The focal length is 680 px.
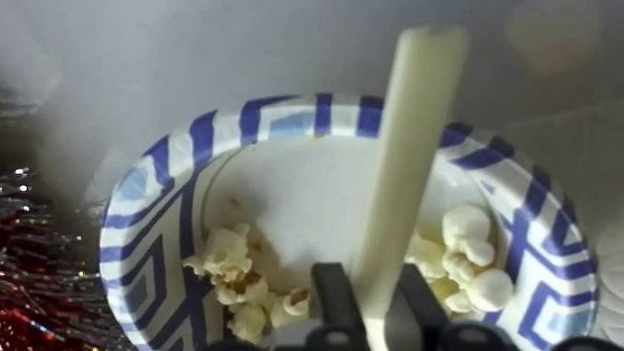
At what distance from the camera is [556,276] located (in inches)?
7.42

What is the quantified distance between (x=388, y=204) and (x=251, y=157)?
0.081 meters

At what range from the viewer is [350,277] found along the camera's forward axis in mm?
160

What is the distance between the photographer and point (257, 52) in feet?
0.648

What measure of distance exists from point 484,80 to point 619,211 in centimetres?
6.2

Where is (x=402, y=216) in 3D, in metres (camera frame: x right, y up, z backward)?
(0.019, -0.009, -0.146)

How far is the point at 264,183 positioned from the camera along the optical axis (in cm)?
22.3

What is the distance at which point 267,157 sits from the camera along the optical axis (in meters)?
0.217

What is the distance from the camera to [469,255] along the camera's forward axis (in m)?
0.207

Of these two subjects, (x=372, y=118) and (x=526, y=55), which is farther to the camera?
(x=526, y=55)

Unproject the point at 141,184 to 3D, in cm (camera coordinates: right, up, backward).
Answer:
(-4.6, -0.2, -18.1)

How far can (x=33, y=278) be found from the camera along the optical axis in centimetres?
23.7

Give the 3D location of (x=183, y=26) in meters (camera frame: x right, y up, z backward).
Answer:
(-0.037, 0.042, -0.195)

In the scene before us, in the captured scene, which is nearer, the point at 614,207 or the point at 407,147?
the point at 407,147

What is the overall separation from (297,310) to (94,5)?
0.120 metres

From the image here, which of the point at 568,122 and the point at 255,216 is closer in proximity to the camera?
the point at 568,122

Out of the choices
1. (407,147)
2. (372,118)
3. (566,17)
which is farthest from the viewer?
(566,17)

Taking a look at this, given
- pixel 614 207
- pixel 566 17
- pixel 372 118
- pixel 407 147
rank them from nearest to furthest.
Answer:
1. pixel 407 147
2. pixel 372 118
3. pixel 566 17
4. pixel 614 207

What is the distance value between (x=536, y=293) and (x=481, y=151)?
0.189ft

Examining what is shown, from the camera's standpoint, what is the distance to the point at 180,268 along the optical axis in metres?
0.225

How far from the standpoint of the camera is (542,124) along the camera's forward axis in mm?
201

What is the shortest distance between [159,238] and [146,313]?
25 mm

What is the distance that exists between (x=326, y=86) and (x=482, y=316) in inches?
3.48
